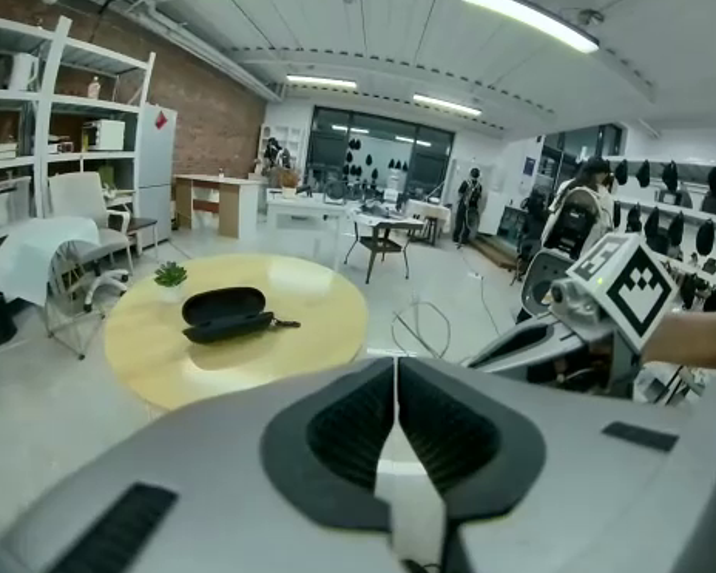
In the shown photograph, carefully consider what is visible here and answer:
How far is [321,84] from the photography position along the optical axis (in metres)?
3.445

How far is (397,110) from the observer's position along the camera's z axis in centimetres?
359.5

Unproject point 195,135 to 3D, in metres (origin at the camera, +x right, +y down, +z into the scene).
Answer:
(-2.602, -2.168, 2.793)

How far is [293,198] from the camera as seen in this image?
1614 mm

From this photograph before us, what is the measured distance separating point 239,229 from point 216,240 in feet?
1.053

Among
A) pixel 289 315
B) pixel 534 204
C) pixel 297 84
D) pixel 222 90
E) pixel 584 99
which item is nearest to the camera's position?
pixel 289 315

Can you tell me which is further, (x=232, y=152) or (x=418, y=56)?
(x=232, y=152)

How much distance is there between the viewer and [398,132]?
3.760 m

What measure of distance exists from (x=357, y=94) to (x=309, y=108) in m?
0.999

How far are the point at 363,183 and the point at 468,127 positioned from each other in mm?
2436

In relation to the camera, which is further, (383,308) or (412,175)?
(412,175)

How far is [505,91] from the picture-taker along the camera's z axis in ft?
7.512

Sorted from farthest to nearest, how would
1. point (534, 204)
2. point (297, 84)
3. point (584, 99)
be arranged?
1. point (534, 204)
2. point (297, 84)
3. point (584, 99)

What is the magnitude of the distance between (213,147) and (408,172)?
3.593 metres

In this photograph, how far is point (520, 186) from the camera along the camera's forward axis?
404.9cm

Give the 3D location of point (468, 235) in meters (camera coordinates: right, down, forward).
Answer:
(2.212, -0.988, 4.245)

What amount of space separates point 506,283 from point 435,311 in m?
1.535

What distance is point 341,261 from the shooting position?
2678 mm

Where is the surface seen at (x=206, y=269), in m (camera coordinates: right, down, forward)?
(-0.440, -0.036, 0.629)

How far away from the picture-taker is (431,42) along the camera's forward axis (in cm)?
172.1

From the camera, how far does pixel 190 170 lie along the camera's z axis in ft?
9.874

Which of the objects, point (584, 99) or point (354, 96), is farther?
point (354, 96)

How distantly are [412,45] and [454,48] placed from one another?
536 millimetres
